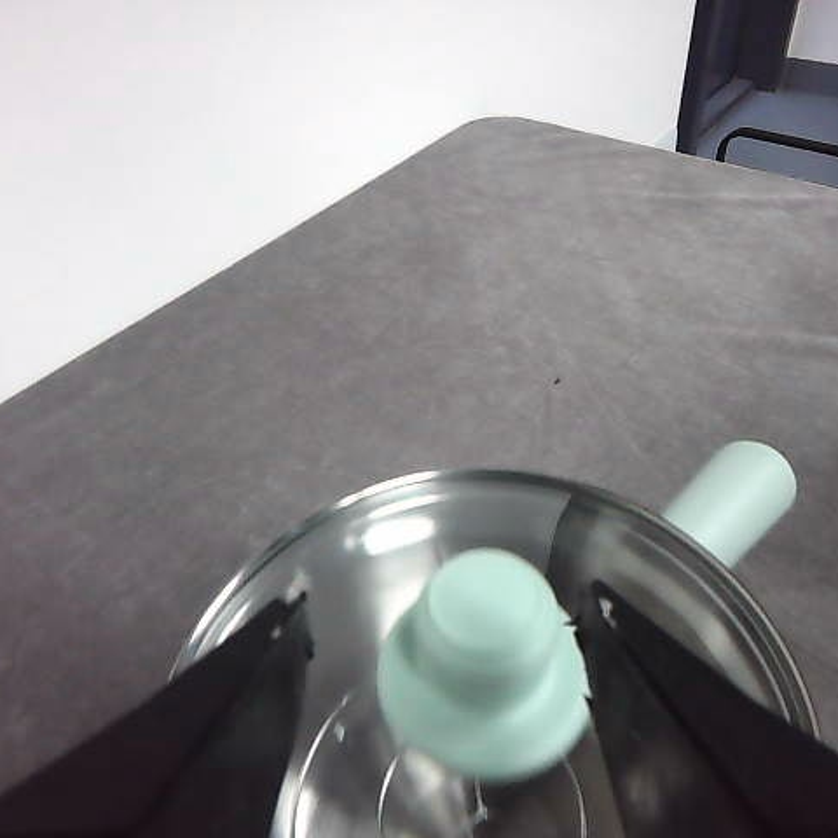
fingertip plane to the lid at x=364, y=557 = 11.6 cm
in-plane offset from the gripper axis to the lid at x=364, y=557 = left by 2.7 cm; down by 5.9 cm
